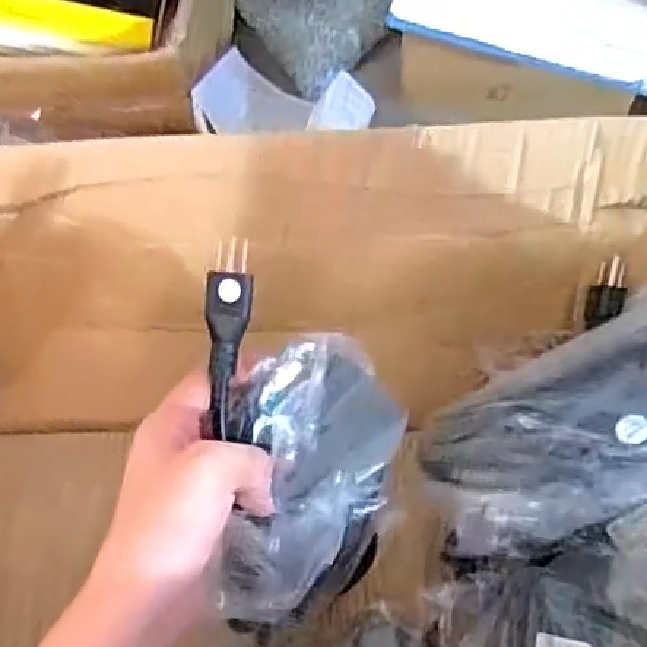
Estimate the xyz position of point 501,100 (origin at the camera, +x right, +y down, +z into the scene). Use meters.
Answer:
(0.160, -0.202, 0.810)

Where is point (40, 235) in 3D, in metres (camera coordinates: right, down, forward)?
(-0.196, -0.060, 0.562)

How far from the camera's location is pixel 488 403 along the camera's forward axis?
492 millimetres

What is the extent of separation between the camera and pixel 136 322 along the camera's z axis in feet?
1.976

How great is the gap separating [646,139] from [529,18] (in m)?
0.220

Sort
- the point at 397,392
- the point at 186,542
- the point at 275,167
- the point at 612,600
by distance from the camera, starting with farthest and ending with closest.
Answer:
the point at 397,392 > the point at 275,167 > the point at 612,600 > the point at 186,542

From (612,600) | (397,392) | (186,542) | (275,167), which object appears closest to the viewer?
(186,542)

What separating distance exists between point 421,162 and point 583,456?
219 mm

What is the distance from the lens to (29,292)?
1.917ft

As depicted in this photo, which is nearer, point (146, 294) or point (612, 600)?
point (612, 600)

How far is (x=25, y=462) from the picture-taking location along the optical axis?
566 millimetres

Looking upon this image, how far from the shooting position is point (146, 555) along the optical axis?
33.8 cm

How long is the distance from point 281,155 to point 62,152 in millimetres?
141

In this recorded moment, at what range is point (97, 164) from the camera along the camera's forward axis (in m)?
0.540

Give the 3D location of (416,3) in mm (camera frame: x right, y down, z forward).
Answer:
(74, -261, 729)

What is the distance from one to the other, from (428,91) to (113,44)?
291 millimetres

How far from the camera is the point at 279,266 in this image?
1.901ft

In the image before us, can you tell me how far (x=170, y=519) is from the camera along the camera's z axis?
34.3cm

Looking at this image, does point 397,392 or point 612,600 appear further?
point 397,392

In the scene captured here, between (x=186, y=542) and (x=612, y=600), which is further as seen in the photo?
(x=612, y=600)

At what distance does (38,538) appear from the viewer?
0.552 meters

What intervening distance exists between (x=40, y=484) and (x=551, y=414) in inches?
13.58

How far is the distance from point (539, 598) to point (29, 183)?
15.90 inches
